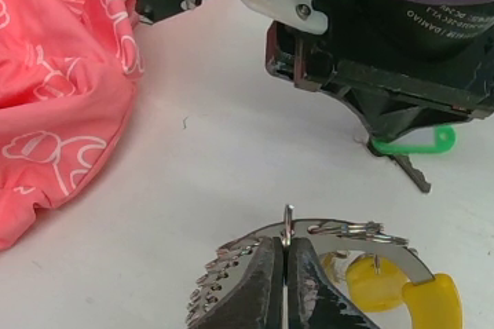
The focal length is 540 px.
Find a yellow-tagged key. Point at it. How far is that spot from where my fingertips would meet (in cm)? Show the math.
Where the fingertips would meet: at (286, 249), depth ≈ 14.9 cm
Yellow-tagged key: at (431, 300), depth ≈ 18.0 cm
Forward = object depth - fingertip depth = 18.0 - 14.9 = 3.1 cm
Right of the fingertips ≈ 4.8 cm
Down from the fingertips ≈ 2.1 cm
Total distance = √(forward² + right² + down²) = √(3.1² + 4.8² + 2.1²) = 6.1 cm
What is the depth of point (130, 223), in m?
0.312
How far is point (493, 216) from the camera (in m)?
0.283
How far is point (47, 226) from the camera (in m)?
0.319
